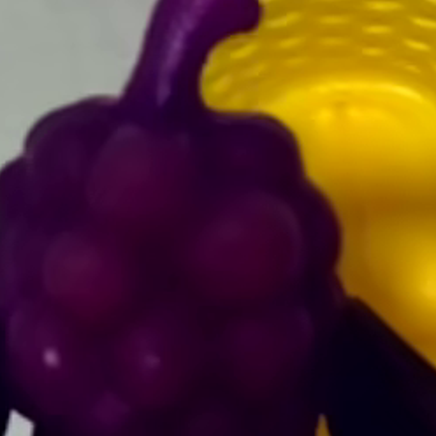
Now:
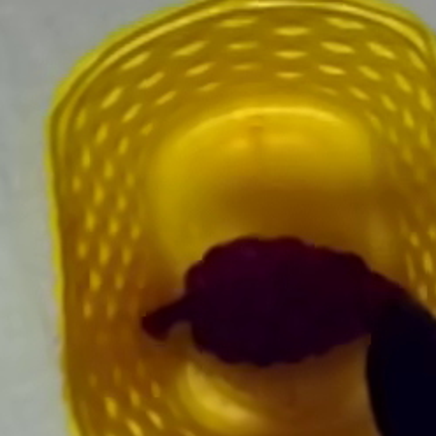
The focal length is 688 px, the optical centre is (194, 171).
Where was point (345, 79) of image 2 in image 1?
[430, 56]
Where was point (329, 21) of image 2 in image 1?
out of view
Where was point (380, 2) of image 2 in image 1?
out of view
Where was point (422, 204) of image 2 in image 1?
out of view
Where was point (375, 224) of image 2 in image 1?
out of view
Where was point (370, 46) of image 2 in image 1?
out of view
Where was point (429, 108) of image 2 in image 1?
out of view
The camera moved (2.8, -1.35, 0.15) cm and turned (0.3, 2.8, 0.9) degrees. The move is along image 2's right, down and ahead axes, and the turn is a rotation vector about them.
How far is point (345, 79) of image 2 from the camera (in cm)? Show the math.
Match in image 1: (430, 56)
Lens distortion: too large to triangulate
Estimated depth ≈ 34.8 cm
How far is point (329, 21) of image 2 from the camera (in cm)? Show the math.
Match in image 1: out of view, so can't triangulate
Estimated depth ≈ 30.5 cm
